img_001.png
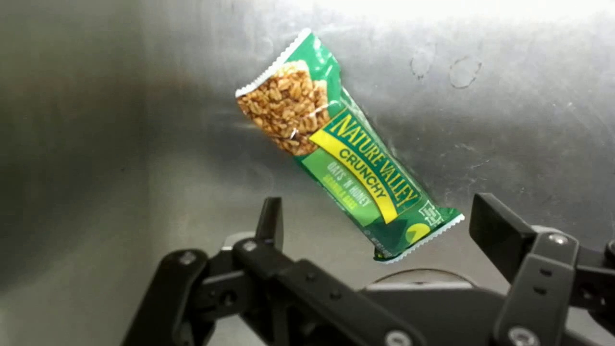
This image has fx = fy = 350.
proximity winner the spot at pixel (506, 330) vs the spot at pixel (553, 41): The spot at pixel (506, 330).
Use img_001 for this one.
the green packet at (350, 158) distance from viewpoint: 17.6 cm.
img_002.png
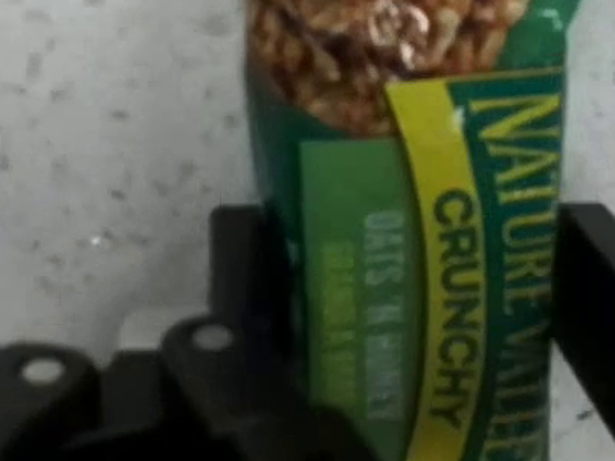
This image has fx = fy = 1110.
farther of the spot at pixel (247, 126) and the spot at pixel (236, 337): The spot at pixel (247, 126).
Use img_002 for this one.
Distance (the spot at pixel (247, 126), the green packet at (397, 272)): 3.1 cm.
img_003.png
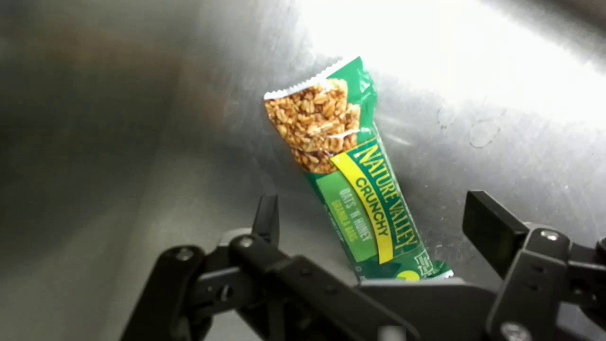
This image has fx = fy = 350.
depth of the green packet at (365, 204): 17.2 cm.
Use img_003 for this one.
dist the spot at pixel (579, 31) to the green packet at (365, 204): 14.2 cm.
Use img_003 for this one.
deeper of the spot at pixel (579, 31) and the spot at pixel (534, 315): The spot at pixel (579, 31).
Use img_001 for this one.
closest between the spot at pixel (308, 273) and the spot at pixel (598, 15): The spot at pixel (308, 273).
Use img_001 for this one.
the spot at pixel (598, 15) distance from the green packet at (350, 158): 14.6 cm.
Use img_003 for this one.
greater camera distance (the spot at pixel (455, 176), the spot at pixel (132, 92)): The spot at pixel (455, 176).
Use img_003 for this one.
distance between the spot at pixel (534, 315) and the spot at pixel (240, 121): 14.4 cm.
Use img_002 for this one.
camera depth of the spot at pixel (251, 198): 16.6 cm.
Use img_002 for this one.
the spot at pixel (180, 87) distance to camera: 15.7 cm.
